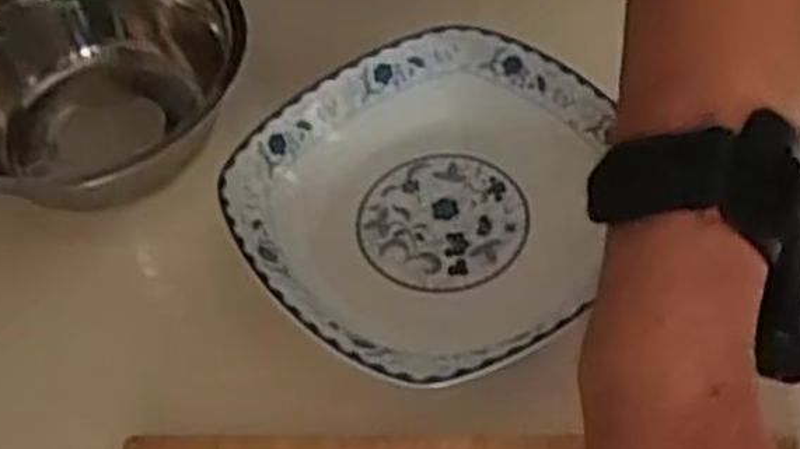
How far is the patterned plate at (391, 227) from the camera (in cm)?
50.4
